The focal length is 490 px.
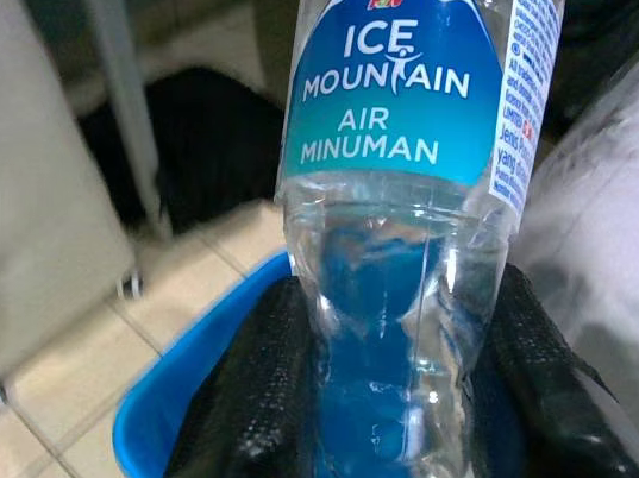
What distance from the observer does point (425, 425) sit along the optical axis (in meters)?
0.075

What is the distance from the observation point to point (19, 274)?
621mm

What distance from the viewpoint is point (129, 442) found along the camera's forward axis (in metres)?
0.450

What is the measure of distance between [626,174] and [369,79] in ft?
1.438

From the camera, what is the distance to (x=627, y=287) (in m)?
0.348

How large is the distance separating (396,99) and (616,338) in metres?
0.344

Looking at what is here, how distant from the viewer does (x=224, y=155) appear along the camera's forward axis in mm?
872

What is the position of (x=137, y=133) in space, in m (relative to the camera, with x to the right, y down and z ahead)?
(-0.245, -0.142, 0.673)

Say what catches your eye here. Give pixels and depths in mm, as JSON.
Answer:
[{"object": "bottle", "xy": [405, 145], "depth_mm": 72}]

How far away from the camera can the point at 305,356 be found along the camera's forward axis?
0.073 metres

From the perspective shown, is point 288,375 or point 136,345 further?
point 136,345

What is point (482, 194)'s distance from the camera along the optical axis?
0.244 ft

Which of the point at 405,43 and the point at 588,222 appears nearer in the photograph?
the point at 405,43

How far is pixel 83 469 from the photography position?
70.2cm

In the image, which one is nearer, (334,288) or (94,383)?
(334,288)

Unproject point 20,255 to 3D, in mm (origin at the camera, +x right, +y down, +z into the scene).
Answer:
(-357, 20, 600)

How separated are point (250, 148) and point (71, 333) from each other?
16.81 inches

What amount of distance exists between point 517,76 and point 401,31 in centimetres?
2.1
